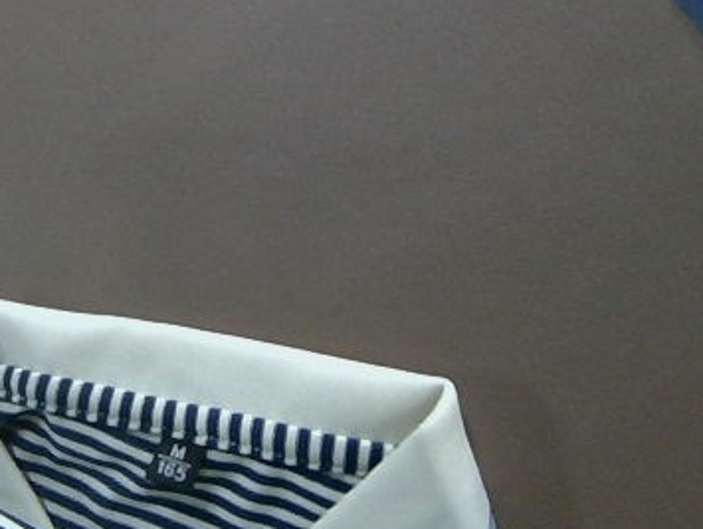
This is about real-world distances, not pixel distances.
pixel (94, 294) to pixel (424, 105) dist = 117 mm
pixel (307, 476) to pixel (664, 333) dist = 102 mm
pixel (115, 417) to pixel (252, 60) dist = 114 mm
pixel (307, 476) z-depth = 249 mm
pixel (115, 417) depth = 257 mm
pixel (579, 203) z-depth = 261 mm
